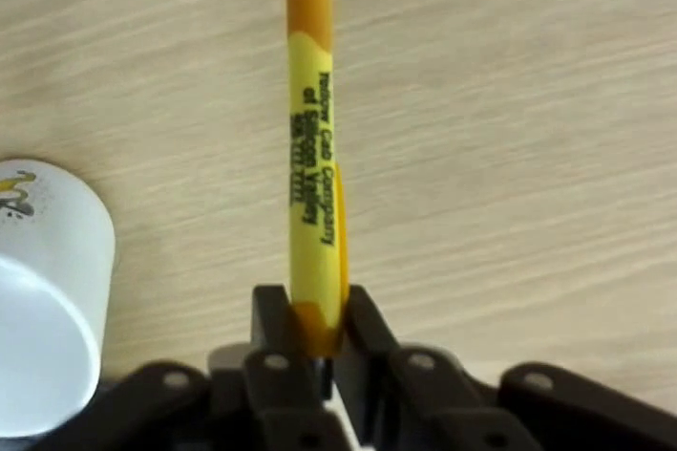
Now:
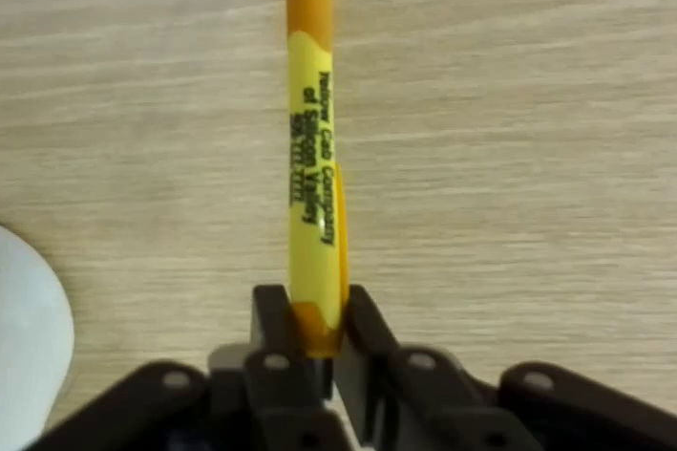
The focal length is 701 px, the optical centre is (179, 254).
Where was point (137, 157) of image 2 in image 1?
[126, 91]
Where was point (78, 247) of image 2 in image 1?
[100, 164]
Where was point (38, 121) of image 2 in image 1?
[49, 81]
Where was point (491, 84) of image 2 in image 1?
out of view
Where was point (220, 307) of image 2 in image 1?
[210, 183]
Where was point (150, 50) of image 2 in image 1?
[116, 13]
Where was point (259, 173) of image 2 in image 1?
[215, 84]
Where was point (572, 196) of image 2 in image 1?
[440, 52]
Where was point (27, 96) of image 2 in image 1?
[36, 65]
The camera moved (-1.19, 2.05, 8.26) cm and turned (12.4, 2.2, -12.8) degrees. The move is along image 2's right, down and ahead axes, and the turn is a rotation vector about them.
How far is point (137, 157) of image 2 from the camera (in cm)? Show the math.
Match in image 1: (126, 91)
Lens distortion: small
Corrected for the turn = (126, 91) rotated by (-12.4, -2.2, 12.8) degrees = (121, 234)
Disparity in y = 234 - 157 = 77 px
Pixels from centre = 234 - 254 = -20 px
Depth = (focal length * move down - pixels from centre * move ahead) / disparity = (701 * 2.05 - (-20) * 8.26) / 77 = (1437.05 - (-165.2)) / 77 = 1602.25 / 77 = 20.8 cm
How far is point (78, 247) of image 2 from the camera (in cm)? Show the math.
Match in image 1: (100, 164)
Lens distortion: small
Corrected for the turn = (100, 164) rotated by (-12.4, -2.2, 12.8) degrees = (78, 297)
Disparity in y = 297 - 247 = 50 px
Pixels from centre = 297 - 254 = 43 px
Depth = (focal length * move down - pixels from centre * move ahead) / disparity = (701 * 2.05 - 43 * 8.26) / 50 = (1437.05 - 355.18) / 50 = 1081.87 / 50 = 21.6 cm
